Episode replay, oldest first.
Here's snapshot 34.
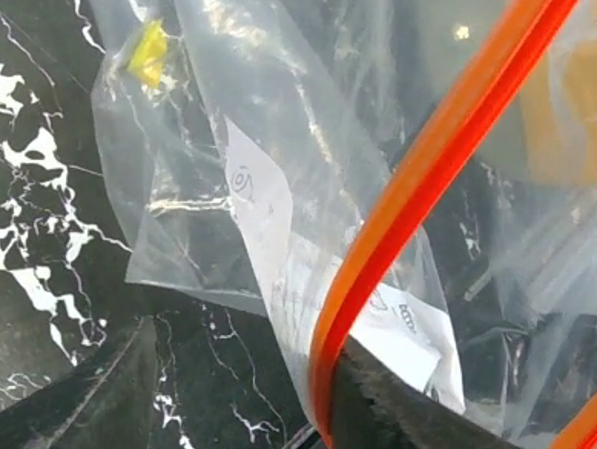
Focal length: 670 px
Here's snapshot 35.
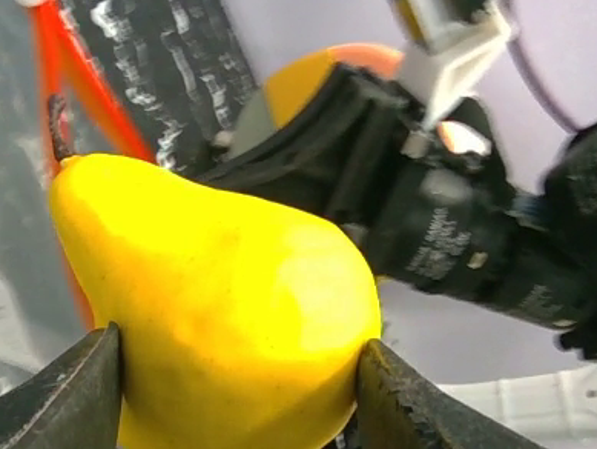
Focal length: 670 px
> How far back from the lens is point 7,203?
488 mm
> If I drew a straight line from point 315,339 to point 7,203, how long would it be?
424 mm
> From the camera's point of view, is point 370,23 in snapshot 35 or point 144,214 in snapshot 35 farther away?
point 370,23 in snapshot 35
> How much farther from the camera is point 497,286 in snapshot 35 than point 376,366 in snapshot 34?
174 mm
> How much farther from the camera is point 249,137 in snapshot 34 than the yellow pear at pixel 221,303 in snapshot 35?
288 mm
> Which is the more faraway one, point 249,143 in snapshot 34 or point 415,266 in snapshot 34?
point 415,266 in snapshot 34
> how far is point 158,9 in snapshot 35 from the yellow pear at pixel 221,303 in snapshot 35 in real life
663 mm
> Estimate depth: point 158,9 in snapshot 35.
727 mm
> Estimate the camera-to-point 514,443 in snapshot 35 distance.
85 mm
